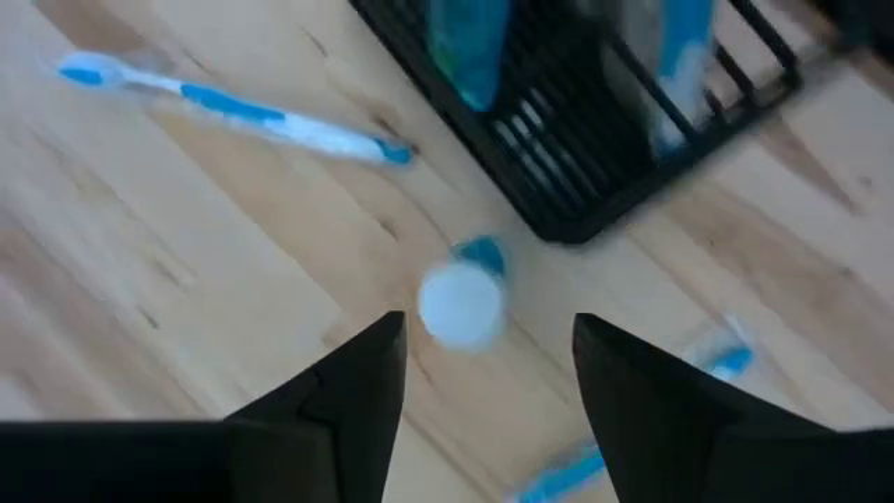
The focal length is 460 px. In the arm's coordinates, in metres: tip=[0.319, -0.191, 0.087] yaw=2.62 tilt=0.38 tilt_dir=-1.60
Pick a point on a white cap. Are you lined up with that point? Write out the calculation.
White cap: pixel (461, 292)
Going straight down, the gripper lands at: (494, 323)
Offset right in the image ~ -0.008 m
Offset up in the image ~ 0.008 m
Image right, in the arm's axes = (cos(yaw), sin(yaw)) = (cos(2.62), sin(2.62)) = (-0.867, 0.498)
Image up, in the arm's axes = (-sin(yaw), cos(yaw)) = (-0.498, -0.867)
Move = offset right * image right + offset up * image up = -0.008 * (-0.867, 0.498) + 0.008 * (-0.498, -0.867) = (0.003, -0.011) m
Goal = tip + move = (0.319, -0.191) + (0.003, -0.011) = (0.322, -0.202) m
Distance to move = sqrt(0.003**2 + (-0.011)**2) = 0.011 m
Lined up (within 0.02 m)? 0.011 < 0.02, so yes
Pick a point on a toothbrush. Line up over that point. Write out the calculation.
Toothbrush: pixel (98, 70)
Going straight down, the gripper lands at: (494, 323)
Offset right in the image ~ -0.197 m
Offset up in the image ~ 0.102 m
Image right, in the arm's axes = (cos(yaw), sin(yaw)) = (cos(2.62), sin(2.62)) = (-0.867, 0.498)
Image up, in the arm's axes = (-sin(yaw), cos(yaw)) = (-0.498, -0.867)
Move = offset right * image right + offset up * image up = -0.197 * (-0.867, 0.498) + 0.102 * (-0.498, -0.867) = (0.120, -0.187) m
Goal = tip + move = (0.319, -0.191) + (0.120, -0.187) = (0.439, -0.378) m
Distance to move = sqrt(0.120**2 + (-0.187)**2) = 0.222 m
Already lined up (within 0.02 m)? 0.222 >= 0.02, so no
